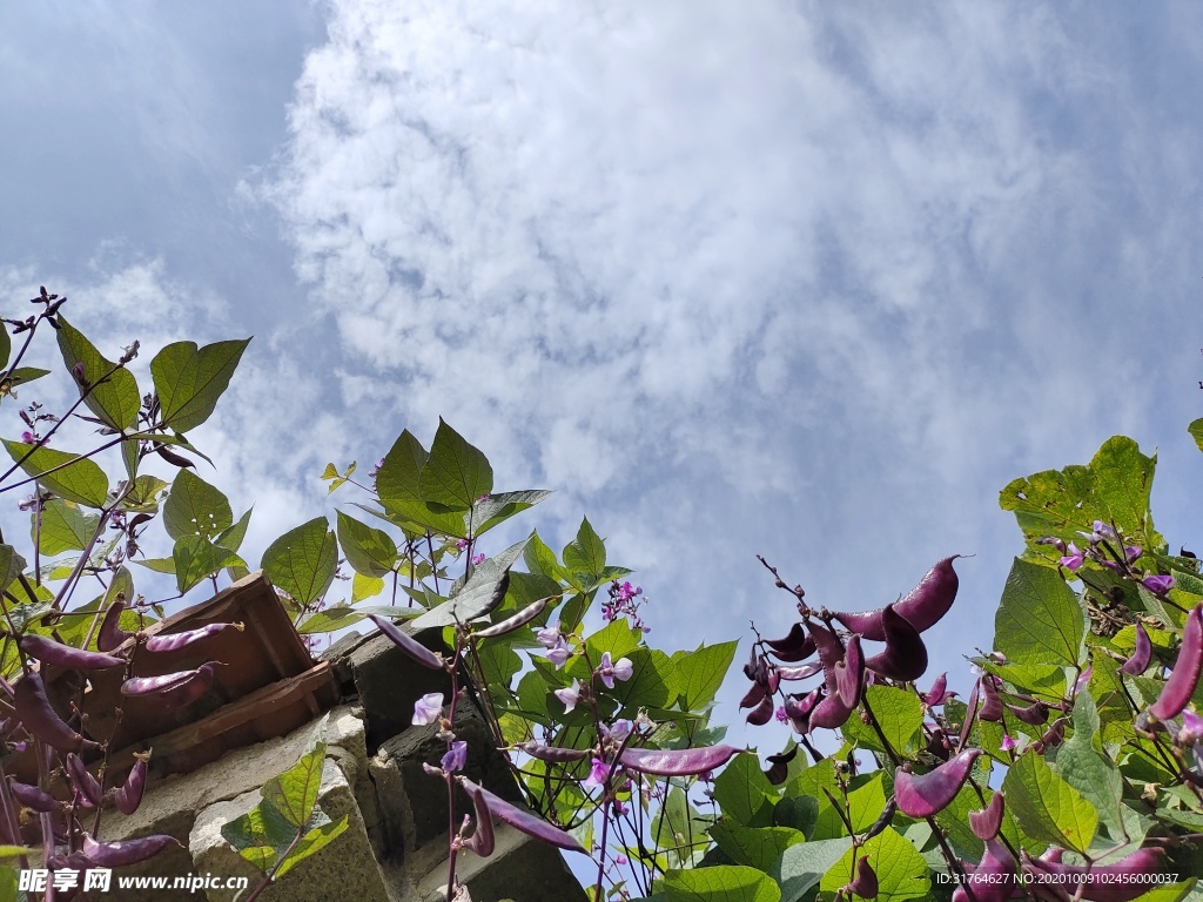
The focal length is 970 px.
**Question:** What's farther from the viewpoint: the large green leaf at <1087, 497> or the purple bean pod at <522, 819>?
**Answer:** the large green leaf

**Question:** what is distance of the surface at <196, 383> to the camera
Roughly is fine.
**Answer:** 70 cm

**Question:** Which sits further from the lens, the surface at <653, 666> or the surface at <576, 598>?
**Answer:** the surface at <576, 598>

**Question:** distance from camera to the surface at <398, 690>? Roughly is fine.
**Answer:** 68 cm

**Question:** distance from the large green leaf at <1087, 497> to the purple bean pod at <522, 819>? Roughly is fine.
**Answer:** 51 cm

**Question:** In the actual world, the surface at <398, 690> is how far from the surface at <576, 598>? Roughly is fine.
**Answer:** 21 cm

